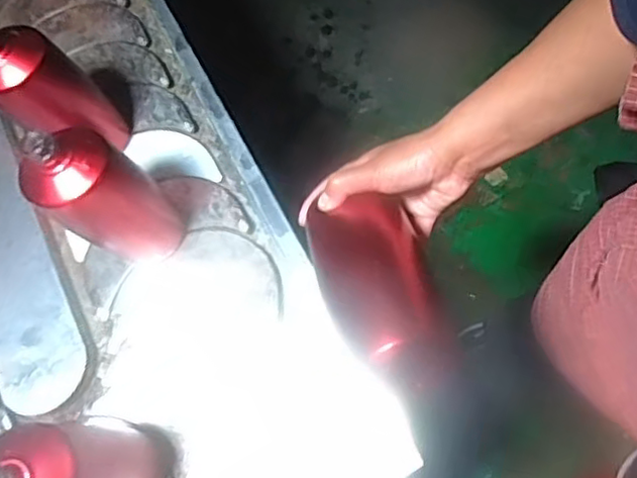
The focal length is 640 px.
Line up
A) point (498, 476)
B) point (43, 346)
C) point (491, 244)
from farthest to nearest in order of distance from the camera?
point (491, 244), point (498, 476), point (43, 346)

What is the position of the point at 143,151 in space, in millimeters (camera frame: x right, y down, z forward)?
(-197, -108, 795)

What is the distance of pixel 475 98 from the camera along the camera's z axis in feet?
1.461

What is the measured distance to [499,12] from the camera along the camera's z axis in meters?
1.460

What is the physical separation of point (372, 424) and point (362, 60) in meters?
0.853

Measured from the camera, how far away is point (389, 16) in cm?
157.8

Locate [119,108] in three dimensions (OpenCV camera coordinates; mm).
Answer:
(-231, -162, 814)

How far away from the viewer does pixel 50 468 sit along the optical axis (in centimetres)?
52.7

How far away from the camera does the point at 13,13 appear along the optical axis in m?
0.907

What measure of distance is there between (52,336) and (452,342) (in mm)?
760

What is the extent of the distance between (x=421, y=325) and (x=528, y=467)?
329 millimetres

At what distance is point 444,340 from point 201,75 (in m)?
0.728

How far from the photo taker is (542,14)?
4.599 ft

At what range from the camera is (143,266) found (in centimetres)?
74.9

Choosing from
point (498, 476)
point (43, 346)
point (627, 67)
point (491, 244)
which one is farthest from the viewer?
point (491, 244)

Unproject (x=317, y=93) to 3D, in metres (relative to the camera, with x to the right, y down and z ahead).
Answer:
(0.005, -0.356, 1.540)

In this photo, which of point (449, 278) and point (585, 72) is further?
point (449, 278)

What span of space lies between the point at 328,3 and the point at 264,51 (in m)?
0.222

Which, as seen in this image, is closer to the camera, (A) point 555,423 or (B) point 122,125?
(B) point 122,125

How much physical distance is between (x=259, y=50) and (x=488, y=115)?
1203 millimetres

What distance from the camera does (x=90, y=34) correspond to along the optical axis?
2.837 ft

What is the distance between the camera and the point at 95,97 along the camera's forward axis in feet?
2.453

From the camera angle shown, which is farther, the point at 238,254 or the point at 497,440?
the point at 497,440
